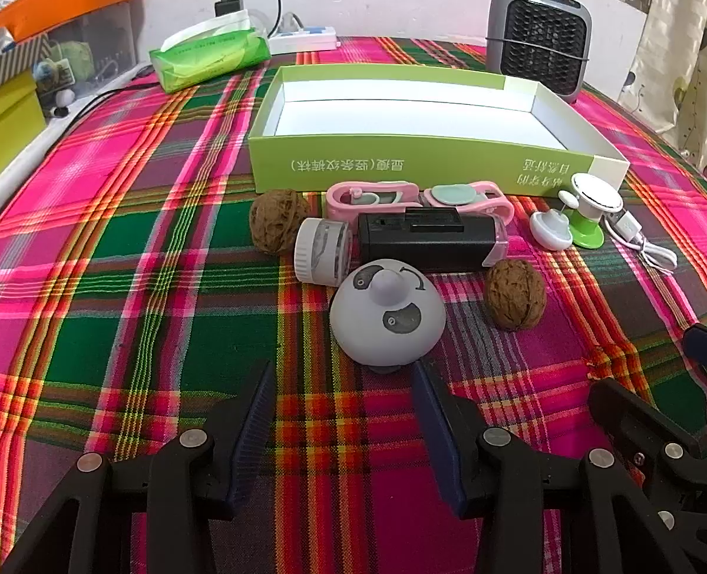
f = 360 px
Query: What's the camera's distance to the empty green box at x=420, y=159?
Result: 18.1 centimeters
Query: Find the green tissue pack and give the pixel.
Result: x=208, y=55
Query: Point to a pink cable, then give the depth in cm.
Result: I don't see a pink cable.
Query: Tell me the distance from the camera to the surface at x=310, y=152.
Result: 17.4 centimeters
